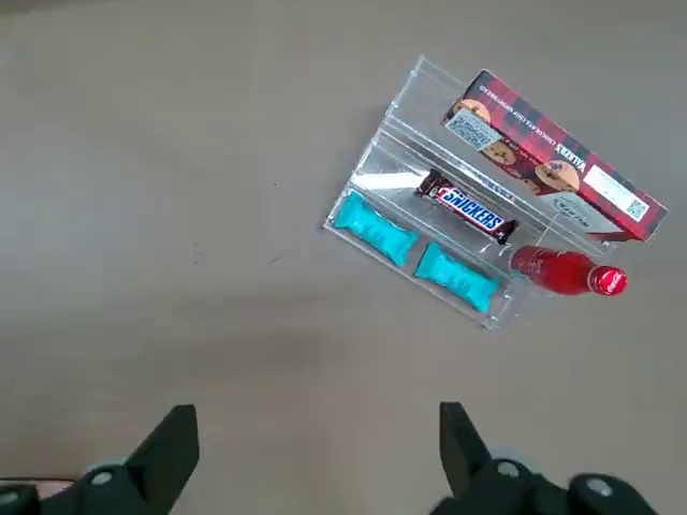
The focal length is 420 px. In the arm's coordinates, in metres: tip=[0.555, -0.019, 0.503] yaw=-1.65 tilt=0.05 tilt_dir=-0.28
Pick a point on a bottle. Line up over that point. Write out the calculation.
Bottle: pixel (569, 273)
Going straight down, the gripper lands at: (337, 272)
Error right in the image: about 0.250 m
Error up in the image: about 0.019 m
Image right, in the arm's axes = (cos(yaw), sin(yaw)) = (cos(-1.65), sin(-1.65)) = (-0.079, -0.997)
Image up, in the arm's axes = (-sin(yaw), cos(yaw)) = (0.997, -0.079)
Move = error right * image right + error up * image up = 0.250 * (-0.079, -0.997) + 0.019 * (0.997, -0.079) = (-0.001, -0.251) m
New position = tip + move = (0.555, -0.019) + (-0.001, -0.251) = (0.554, -0.270) m
Distance to move = sqrt((-0.001)^2 + (-0.251)^2) = 0.251 m
Lined up already (within 0.02 m)? 0.251 >= 0.02, so no
